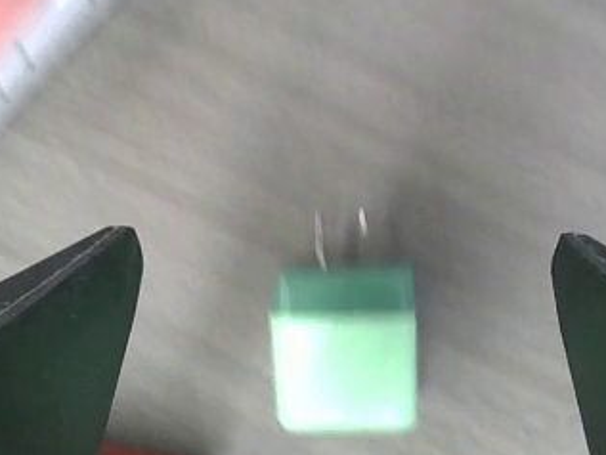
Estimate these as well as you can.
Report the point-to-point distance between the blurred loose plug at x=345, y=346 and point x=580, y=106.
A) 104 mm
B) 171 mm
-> A)
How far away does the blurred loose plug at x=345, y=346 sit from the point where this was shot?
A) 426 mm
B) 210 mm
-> B)
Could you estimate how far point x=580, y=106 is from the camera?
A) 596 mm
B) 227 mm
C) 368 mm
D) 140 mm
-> B)
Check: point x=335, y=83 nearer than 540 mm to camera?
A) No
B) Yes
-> B)
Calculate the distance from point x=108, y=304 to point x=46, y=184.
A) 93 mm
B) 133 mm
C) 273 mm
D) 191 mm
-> B)
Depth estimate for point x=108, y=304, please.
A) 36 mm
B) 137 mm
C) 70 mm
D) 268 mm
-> B)
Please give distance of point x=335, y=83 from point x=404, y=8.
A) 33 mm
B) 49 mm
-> A)
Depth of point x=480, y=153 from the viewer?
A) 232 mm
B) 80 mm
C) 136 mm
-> A)
